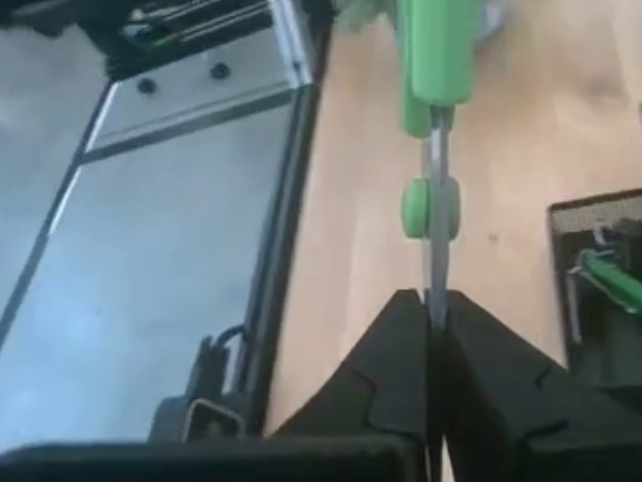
the depth at the spot at (385, 11)?
Answer: about 40.1 cm
The spot at (78, 312) — depth?
Answer: about 188.1 cm
Check whether the distance from the camera to the spot at (38, 330) is below 300 cm.
Answer: yep
In this picture, how far from the camera is the spot at (15, 261)?
Answer: about 220.3 cm
For the spot at (527, 4) and the spot at (533, 387), whose distance to the camera is larger?
Answer: the spot at (527, 4)
Give me the range from the camera to the spot at (588, 103).
Answer: about 36.3 cm
dist the spot at (38, 330) to the spot at (533, 387)?
Answer: about 208.1 cm
